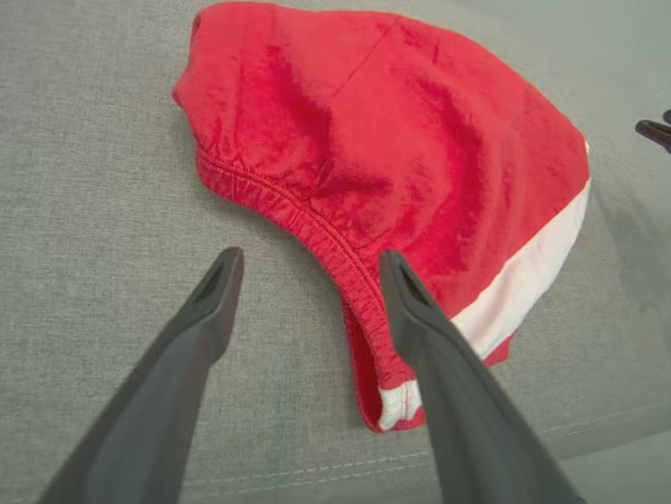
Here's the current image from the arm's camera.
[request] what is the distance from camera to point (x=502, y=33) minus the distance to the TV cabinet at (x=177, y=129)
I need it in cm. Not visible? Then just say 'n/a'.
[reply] n/a
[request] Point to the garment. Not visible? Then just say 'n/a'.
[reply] (x=394, y=141)
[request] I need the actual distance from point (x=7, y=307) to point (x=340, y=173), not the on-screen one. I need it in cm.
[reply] 15.7 centimetres
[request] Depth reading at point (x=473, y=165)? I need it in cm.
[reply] 18.2 centimetres
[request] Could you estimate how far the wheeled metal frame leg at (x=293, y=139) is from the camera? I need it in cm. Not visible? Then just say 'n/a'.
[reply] n/a
